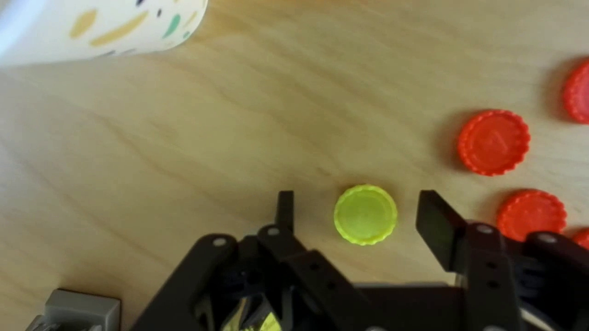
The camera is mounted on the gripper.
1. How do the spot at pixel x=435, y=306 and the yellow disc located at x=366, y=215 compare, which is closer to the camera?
The spot at pixel x=435, y=306.
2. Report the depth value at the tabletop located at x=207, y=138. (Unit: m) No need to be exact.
Around 0.17 meters.
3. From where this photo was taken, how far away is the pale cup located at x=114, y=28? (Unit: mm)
Around 86 millimeters.
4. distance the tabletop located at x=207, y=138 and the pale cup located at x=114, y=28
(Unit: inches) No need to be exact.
Around 3 inches.
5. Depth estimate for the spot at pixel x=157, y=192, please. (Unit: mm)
Around 180 millimeters.
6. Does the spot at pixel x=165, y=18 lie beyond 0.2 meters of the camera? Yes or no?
No.
